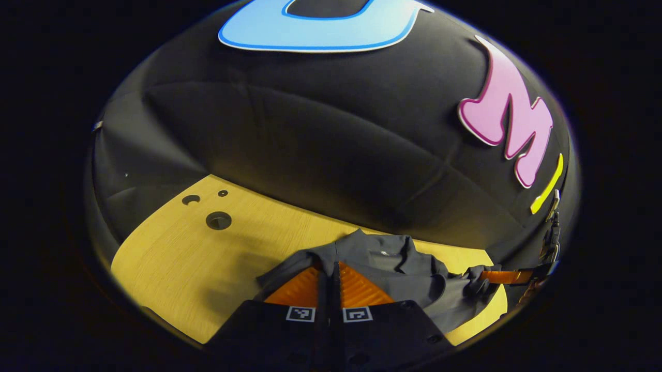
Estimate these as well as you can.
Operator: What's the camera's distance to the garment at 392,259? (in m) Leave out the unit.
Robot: 0.32
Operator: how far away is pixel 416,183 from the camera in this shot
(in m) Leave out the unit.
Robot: 0.26
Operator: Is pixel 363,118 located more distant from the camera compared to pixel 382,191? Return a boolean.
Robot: false
